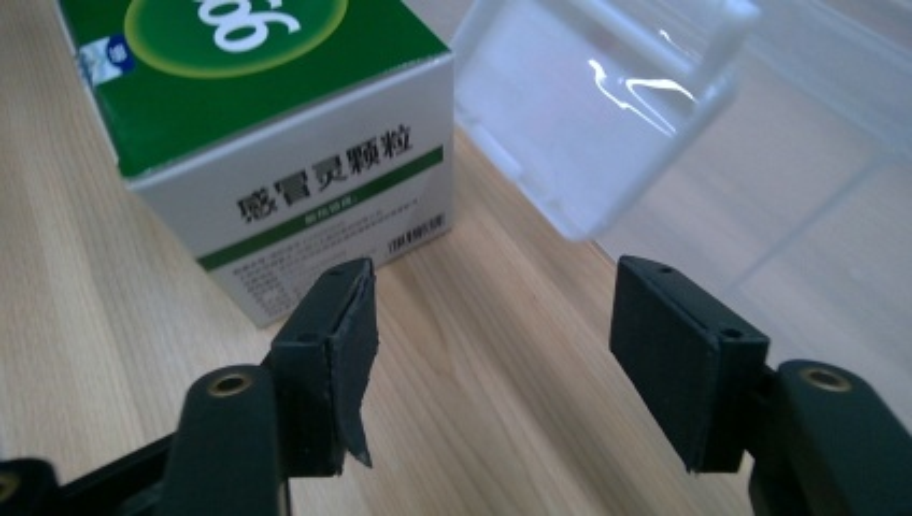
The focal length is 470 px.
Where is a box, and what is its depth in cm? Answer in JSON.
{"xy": [274, 102], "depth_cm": 10.0}
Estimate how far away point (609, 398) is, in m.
0.145
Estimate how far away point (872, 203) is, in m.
0.185
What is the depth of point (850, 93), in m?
0.217
